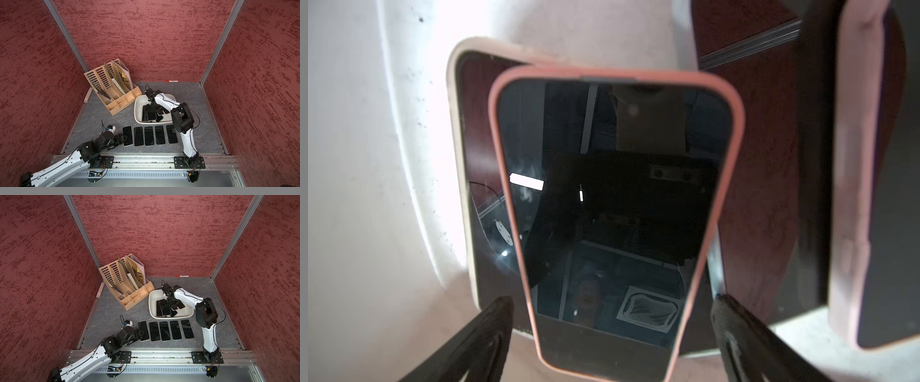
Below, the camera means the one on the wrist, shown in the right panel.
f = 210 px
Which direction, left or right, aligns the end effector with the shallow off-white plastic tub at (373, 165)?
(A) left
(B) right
A
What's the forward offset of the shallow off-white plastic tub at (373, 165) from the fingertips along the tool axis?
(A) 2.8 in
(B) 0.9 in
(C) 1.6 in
C
